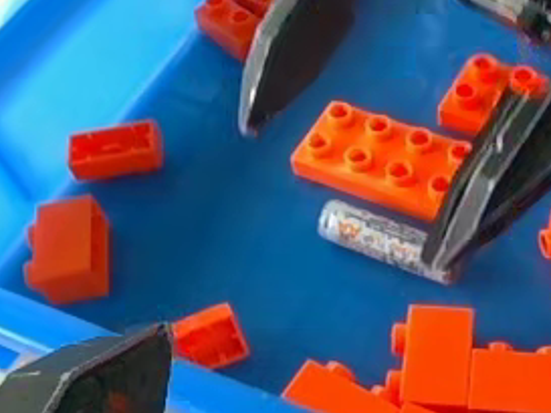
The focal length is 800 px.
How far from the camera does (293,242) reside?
25.4cm

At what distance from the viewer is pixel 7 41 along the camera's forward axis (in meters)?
0.252

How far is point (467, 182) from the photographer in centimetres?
20.7

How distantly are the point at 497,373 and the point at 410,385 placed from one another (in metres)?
0.023

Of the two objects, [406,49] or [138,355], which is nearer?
[138,355]

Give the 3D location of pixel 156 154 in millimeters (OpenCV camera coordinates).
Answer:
(-38, -17, 274)

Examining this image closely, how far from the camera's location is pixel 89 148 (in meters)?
0.277

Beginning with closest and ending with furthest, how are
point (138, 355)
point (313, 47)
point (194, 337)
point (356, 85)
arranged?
point (138, 355)
point (194, 337)
point (313, 47)
point (356, 85)

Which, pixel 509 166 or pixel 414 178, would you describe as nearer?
pixel 509 166

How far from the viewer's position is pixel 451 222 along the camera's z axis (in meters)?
0.211

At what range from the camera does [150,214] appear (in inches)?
10.68

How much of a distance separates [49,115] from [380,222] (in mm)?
114

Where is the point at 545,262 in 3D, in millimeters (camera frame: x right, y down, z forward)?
(80, 16, 229)

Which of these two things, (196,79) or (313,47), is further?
(196,79)

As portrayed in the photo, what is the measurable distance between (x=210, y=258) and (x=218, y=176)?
0.034 meters

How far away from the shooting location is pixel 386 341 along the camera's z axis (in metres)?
0.224

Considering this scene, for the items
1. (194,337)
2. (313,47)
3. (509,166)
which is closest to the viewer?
(509,166)

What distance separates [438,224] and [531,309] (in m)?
0.037

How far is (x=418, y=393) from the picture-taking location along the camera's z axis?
0.646 feet

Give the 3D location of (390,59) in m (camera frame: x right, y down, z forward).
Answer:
(0.042, -0.053, 0.295)

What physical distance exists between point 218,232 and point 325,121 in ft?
0.169

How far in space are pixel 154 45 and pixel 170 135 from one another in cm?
3.8

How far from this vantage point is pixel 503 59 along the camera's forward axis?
0.283m
